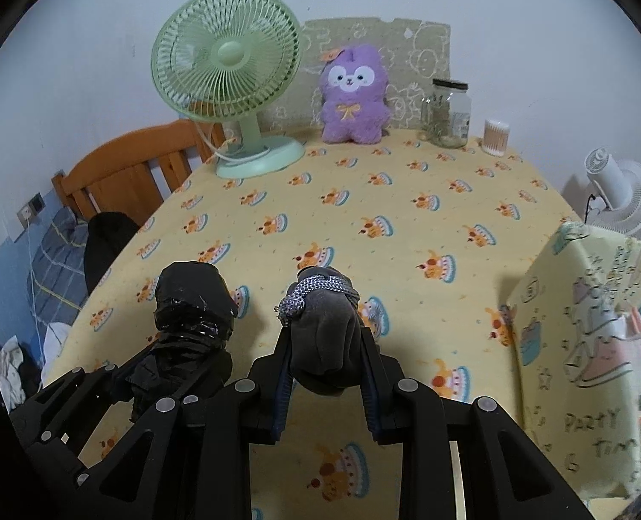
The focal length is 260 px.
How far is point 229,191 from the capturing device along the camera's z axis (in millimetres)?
396

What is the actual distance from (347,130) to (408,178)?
189 mm

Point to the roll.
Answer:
(193,309)

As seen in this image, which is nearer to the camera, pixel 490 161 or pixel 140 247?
pixel 140 247

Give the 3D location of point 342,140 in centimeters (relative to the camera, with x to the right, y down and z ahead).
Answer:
(4.4, -24.2, 49.0)

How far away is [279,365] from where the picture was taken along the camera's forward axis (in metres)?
0.088

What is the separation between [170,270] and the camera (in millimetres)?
140

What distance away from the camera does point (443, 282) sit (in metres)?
0.216

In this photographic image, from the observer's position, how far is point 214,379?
0.372 ft

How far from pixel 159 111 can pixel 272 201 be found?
556 mm

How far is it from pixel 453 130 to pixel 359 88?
199 millimetres

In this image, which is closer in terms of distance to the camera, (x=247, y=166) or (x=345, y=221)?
(x=345, y=221)

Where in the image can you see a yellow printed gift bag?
(592, 339)

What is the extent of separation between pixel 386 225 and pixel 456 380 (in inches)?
7.07

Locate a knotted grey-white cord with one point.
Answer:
(294, 304)

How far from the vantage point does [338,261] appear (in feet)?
0.819

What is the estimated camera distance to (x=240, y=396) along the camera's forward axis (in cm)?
7.0

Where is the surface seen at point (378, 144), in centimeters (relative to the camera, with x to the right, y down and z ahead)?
(11.3, -22.9, 47.6)

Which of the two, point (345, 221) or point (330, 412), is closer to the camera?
point (330, 412)

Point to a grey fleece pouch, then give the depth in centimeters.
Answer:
[323,339], 9.5 centimeters

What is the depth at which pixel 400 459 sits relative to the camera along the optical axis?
11.9cm
